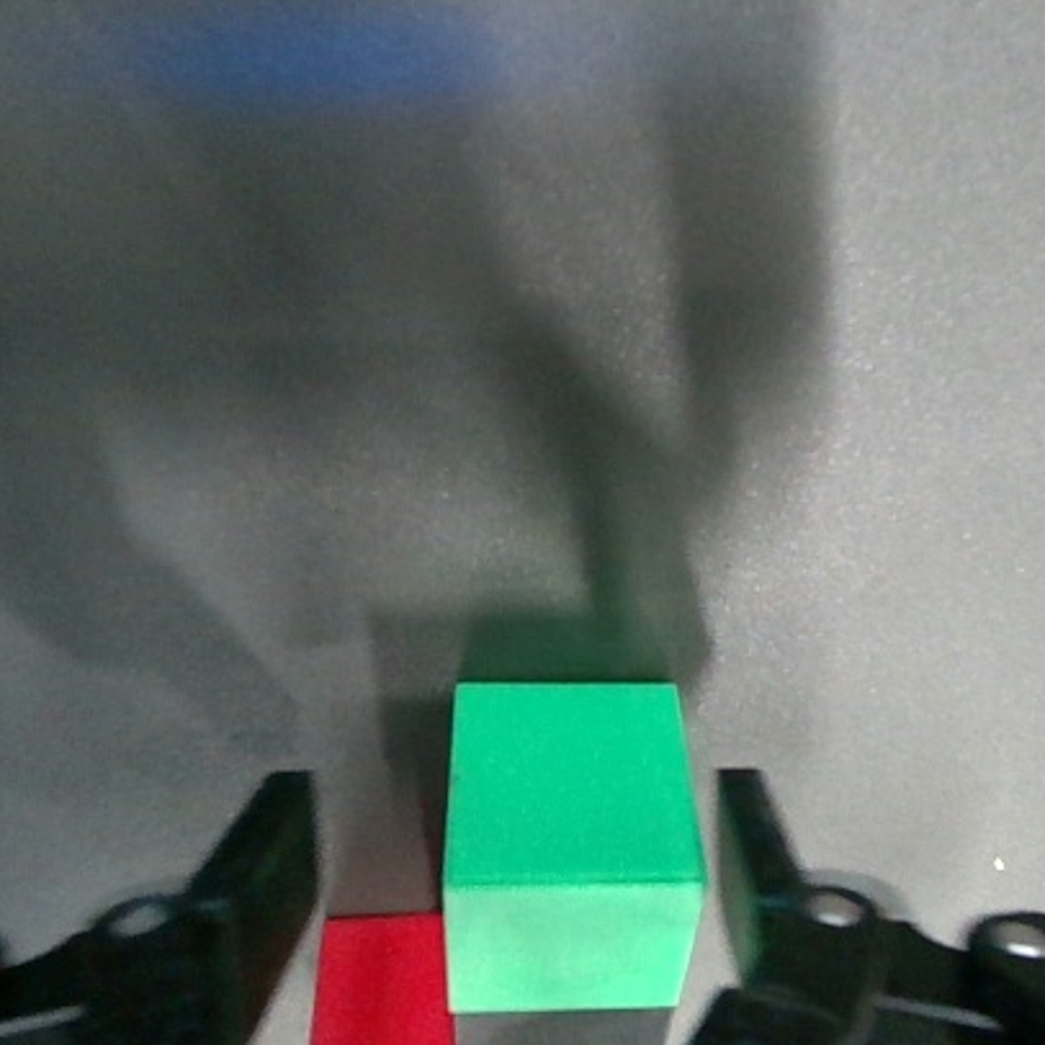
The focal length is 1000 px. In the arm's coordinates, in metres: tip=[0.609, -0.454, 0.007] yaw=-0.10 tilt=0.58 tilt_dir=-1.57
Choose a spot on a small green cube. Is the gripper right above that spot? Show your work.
Small green cube: pixel (564, 845)
Spot straight below the gripper: (516, 859)
Error right in the picture ≈ 0.008 m
Error up in the picture ≈ 0.029 m
Picture right, in the arm's axes = (cos(yaw), sin(yaw)) = (cos(-0.10), sin(-0.10)) = (0.995, -0.100)
Picture up, in the arm's axes = (-sin(yaw), cos(yaw)) = (0.100, 0.995)
Move = error right * picture right + error up * picture up = 0.008 * (0.995, -0.100) + 0.029 * (0.100, 0.995) = (0.011, 0.028) m
Goal = tip + move = (0.609, -0.454) + (0.011, 0.028) = (0.620, -0.426) m
Distance to move = sqrt(0.011^2 + 0.028^2) = 0.030 m
Lined up (within 0.02 m)? 0.030 >= 0.02, so no
